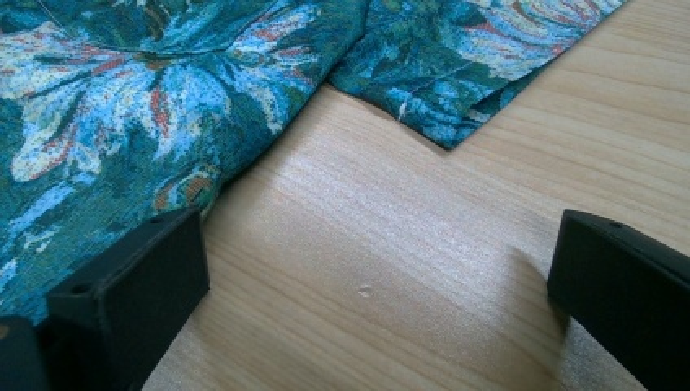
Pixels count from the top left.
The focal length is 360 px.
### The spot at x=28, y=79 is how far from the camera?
11.4 centimetres

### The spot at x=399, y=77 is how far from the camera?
12.7 centimetres

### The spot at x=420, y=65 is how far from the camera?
13.1 centimetres

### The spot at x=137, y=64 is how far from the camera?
11.8 centimetres

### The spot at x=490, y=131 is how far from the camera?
11.9 centimetres

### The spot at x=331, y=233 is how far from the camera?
10.2 centimetres

